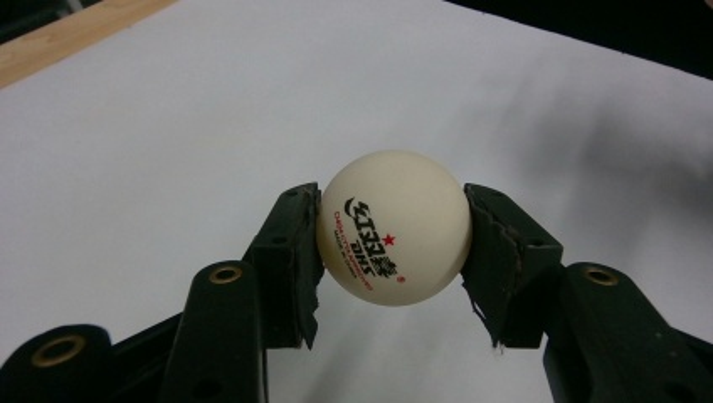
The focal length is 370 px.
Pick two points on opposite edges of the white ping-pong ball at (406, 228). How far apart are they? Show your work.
True span: about 3.3 cm
Endpoints: (316, 228), (471, 228)
Span in the image = 471 - 316 = 155 px
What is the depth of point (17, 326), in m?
0.16
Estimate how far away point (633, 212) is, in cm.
21.6
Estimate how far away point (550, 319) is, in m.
0.07
